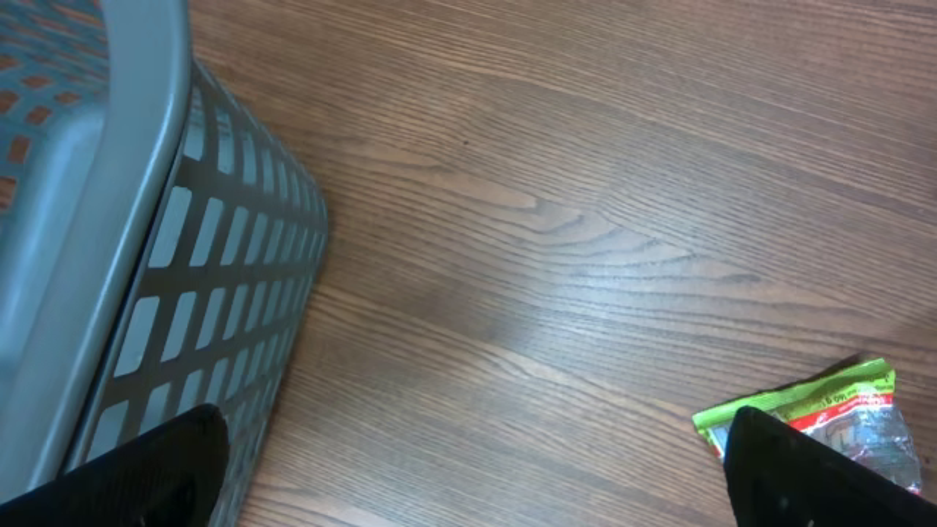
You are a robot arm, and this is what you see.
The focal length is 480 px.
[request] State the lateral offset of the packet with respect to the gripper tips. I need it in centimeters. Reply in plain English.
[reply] Should be 29 cm right.
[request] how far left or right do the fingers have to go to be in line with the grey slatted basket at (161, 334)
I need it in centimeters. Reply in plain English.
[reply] From here, 11 cm left.
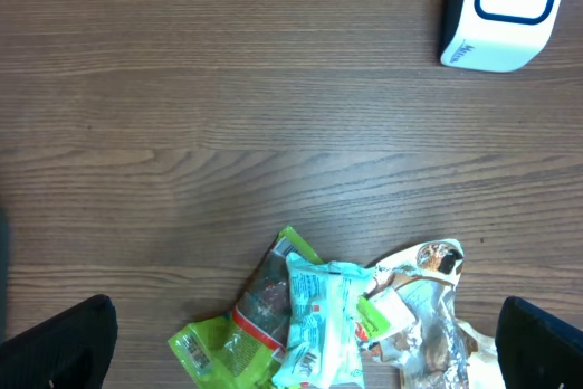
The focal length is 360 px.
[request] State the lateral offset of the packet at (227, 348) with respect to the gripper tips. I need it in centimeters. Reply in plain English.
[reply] Should be 7 cm left.
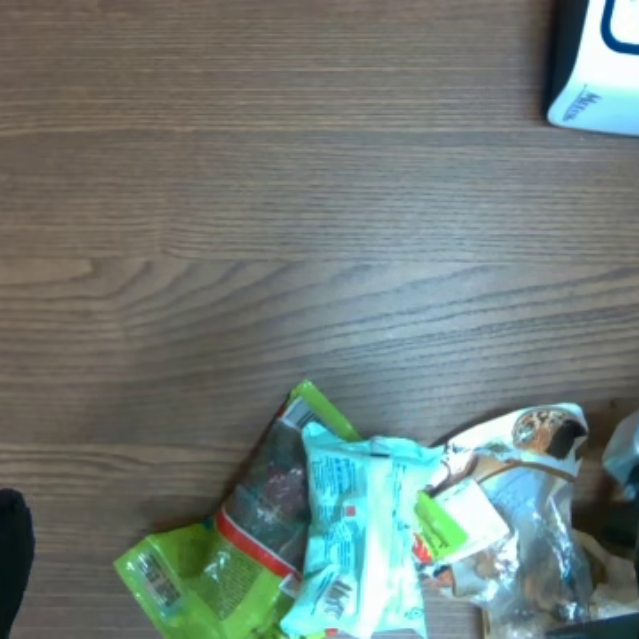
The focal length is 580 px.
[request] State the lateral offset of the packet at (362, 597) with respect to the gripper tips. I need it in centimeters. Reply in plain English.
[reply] Should be 2 cm right.
